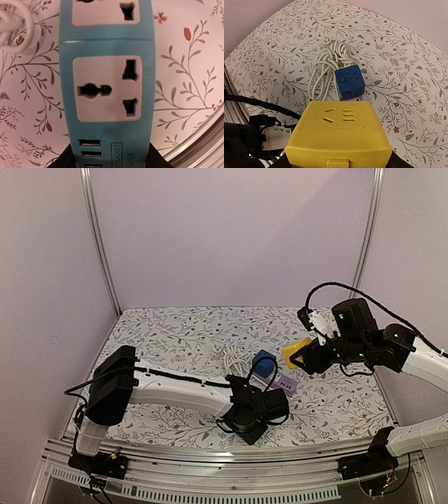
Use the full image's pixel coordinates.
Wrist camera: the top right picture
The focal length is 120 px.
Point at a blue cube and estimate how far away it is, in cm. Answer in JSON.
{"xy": [349, 83], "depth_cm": 26.3}
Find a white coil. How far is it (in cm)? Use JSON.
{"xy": [326, 66], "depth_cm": 39.0}
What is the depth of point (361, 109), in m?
0.093
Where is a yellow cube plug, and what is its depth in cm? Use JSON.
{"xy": [337, 137], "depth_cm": 6.3}
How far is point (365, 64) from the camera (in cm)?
38.7
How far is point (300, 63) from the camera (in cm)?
40.5
